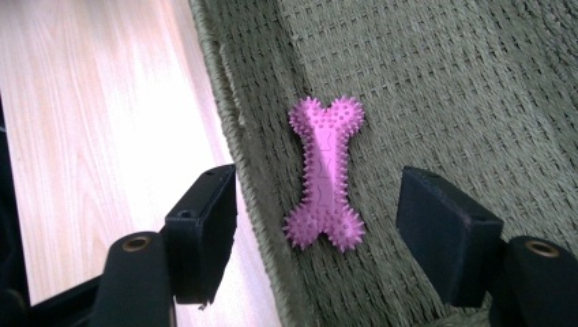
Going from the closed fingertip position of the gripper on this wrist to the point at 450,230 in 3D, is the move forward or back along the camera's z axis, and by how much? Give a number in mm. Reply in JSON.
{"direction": "back", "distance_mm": 39}

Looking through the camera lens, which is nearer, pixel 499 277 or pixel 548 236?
pixel 499 277

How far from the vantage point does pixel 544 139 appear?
23.0cm

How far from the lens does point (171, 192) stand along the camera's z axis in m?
0.264

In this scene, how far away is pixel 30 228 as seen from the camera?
27.2cm

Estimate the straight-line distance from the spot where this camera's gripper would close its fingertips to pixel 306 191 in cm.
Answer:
10.9

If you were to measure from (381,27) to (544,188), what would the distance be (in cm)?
18.5

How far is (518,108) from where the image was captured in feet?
0.785

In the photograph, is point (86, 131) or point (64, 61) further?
point (64, 61)

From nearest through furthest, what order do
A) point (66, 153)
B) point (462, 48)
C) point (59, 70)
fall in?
point (462, 48) < point (66, 153) < point (59, 70)

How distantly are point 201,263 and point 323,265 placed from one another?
175 mm

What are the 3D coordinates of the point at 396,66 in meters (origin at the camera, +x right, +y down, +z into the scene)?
(0.094, -0.085, 0.257)

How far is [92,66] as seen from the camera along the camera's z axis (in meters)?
0.302

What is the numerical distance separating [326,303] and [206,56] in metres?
0.191

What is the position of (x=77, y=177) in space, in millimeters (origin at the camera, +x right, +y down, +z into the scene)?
(-199, 14, 277)

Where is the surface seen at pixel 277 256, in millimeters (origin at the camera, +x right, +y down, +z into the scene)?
(-5, 43, 135)

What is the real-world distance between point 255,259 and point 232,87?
15.0cm

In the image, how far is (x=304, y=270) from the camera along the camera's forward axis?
231 mm

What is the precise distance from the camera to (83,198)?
27.2 centimetres

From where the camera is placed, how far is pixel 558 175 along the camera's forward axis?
223mm

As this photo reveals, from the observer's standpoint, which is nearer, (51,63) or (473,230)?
(473,230)

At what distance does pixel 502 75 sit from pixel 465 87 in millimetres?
31

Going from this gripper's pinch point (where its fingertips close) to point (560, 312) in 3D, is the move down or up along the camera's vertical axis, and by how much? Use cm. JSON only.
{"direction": "down", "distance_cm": 1.8}

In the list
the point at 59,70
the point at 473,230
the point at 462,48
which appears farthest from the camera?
the point at 59,70

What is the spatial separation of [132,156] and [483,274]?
283 millimetres

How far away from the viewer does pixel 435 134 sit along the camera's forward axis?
24.1 centimetres

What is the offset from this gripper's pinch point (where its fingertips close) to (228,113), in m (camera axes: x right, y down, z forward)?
(-0.037, -0.030, 0.027)
